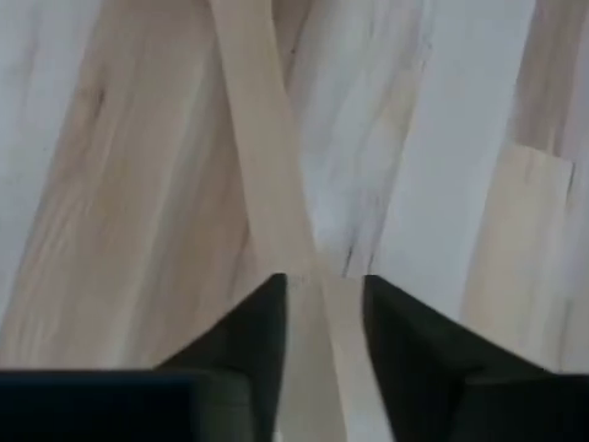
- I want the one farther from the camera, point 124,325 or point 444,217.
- Point 444,217
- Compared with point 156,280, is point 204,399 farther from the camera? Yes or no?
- No
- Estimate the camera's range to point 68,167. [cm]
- 14.9 centimeters
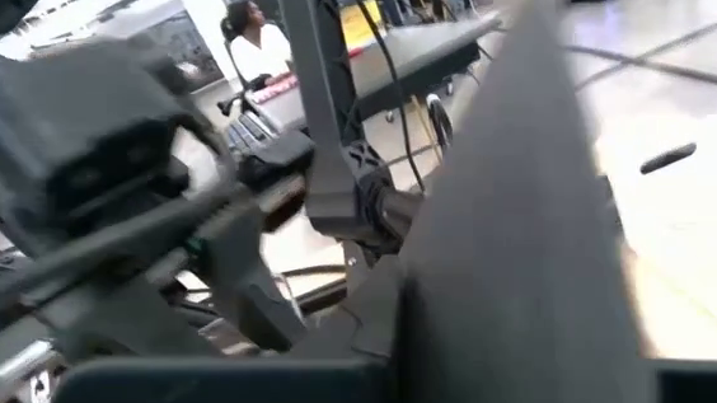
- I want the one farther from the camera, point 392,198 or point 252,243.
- Point 392,198
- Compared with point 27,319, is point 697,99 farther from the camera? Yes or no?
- Yes
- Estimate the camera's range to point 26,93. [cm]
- 12.4 centimeters
